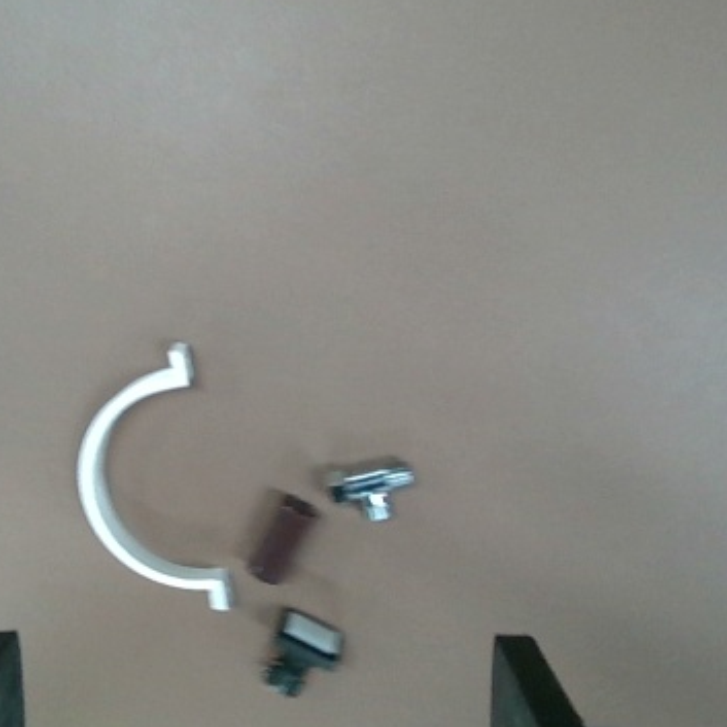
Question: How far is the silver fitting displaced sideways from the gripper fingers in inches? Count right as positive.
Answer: +2

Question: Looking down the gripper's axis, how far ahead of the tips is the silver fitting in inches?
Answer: 16

